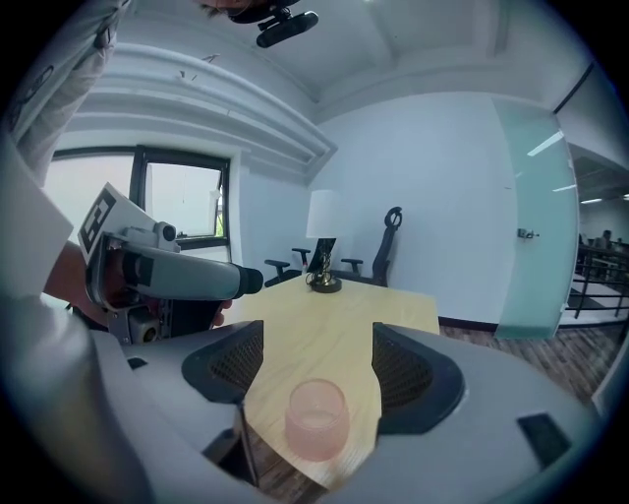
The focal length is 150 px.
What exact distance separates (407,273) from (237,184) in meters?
1.856

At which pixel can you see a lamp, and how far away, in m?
[323,218], 0.507 m

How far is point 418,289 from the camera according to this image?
128.0cm

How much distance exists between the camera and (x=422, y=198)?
1168mm

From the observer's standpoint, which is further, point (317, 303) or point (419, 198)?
point (419, 198)

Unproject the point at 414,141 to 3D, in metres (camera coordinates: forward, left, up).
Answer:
(1.101, -0.967, 1.078)

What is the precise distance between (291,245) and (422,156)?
1.736 m

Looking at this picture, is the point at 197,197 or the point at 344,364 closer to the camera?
the point at 344,364

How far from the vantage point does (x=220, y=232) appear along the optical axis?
154.2 cm

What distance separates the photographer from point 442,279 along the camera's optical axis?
112.9 centimetres

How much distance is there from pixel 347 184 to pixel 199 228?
1776 millimetres

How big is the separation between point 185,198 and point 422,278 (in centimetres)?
250.7

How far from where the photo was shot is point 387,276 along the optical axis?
1460mm

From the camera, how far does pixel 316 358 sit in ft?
0.814

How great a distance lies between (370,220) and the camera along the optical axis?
1.513 metres

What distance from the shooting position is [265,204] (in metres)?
1.531

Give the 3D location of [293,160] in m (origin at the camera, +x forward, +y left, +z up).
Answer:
(1.749, 0.288, 1.172)

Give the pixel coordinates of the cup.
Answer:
(316,418)

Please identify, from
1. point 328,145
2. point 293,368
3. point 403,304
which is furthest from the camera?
point 328,145
